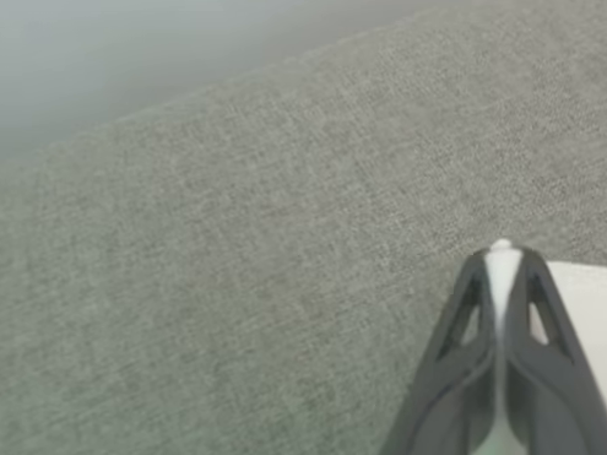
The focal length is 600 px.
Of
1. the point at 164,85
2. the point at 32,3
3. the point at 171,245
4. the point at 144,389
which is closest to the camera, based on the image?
the point at 144,389

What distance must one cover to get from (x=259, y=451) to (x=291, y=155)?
0.076m

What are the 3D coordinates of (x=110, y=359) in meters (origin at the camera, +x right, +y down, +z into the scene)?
(-0.038, 0.027, 0.137)

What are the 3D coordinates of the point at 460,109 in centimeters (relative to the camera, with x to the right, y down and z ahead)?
(4.2, -3.3, 16.2)

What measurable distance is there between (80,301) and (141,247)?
1.7 centimetres

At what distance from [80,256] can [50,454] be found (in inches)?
1.78

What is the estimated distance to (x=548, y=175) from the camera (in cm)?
14.3

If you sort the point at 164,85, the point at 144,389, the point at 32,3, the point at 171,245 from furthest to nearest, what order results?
the point at 164,85, the point at 32,3, the point at 171,245, the point at 144,389

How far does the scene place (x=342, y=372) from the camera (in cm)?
12.4

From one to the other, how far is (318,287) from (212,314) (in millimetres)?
22

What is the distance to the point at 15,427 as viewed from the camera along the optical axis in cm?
13.2

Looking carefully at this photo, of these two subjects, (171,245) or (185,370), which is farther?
(171,245)

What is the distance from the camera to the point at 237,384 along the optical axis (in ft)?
0.418

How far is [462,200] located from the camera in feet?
0.472

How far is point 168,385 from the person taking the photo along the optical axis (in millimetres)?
130

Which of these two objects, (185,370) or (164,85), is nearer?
(185,370)

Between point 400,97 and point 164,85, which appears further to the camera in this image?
point 164,85

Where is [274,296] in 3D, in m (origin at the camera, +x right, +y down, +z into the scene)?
(-0.006, 0.015, 0.138)

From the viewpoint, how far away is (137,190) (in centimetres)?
16.5

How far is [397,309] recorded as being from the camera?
5.09 inches

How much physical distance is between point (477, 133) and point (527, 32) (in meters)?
0.047

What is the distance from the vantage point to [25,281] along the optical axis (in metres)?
0.154

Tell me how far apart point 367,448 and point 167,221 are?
7.5 cm
